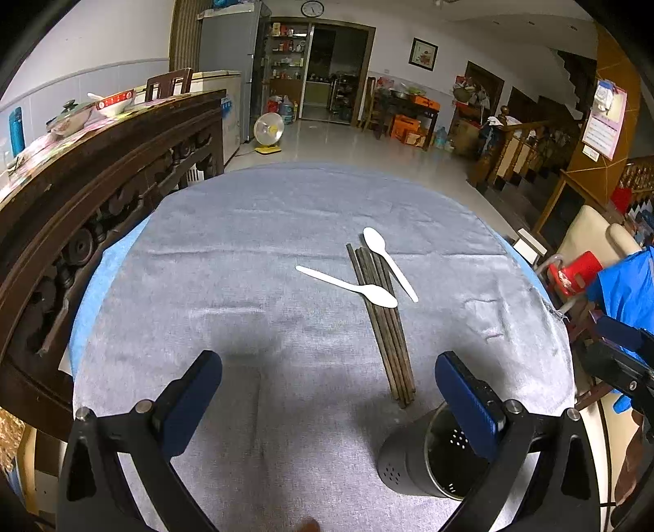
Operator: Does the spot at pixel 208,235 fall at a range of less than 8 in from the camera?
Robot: no
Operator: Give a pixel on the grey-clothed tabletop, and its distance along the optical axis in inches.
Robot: 229,246, 14 in
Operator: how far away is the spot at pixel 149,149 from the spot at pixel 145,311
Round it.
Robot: 14 in
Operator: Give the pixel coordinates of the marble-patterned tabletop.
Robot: not in view
